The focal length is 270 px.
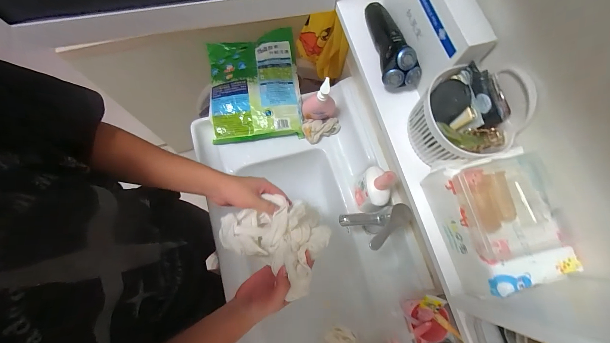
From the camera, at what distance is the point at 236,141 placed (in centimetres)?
74.2

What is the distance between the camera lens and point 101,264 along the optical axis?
0.306m

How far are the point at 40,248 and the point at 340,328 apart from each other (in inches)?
22.88

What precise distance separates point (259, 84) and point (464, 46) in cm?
53.6

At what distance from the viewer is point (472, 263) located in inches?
12.23

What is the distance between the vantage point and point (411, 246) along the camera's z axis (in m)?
0.671

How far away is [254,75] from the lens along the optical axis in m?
0.753

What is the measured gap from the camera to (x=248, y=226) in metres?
0.470

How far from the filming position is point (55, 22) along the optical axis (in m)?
0.401

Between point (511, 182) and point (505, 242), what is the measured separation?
65mm

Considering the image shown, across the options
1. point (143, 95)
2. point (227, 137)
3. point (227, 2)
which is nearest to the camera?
point (227, 2)

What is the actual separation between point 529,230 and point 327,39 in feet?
2.134

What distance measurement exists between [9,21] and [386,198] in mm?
710

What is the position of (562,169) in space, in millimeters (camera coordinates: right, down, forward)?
(296, -3, 310)

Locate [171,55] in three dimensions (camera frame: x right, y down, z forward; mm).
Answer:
(-399, -347, 804)

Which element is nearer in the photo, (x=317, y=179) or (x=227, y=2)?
(x=227, y=2)

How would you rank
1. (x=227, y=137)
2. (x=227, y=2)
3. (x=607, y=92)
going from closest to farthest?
1. (x=607, y=92)
2. (x=227, y=2)
3. (x=227, y=137)

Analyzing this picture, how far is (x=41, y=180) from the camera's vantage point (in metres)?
0.267

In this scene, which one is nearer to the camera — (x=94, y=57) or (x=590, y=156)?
(x=590, y=156)

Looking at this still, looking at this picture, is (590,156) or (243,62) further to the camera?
(243,62)

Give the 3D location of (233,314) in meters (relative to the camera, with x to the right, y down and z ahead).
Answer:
(-0.113, 0.225, 0.426)

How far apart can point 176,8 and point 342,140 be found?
50.8cm

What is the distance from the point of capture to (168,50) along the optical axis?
31.42 inches
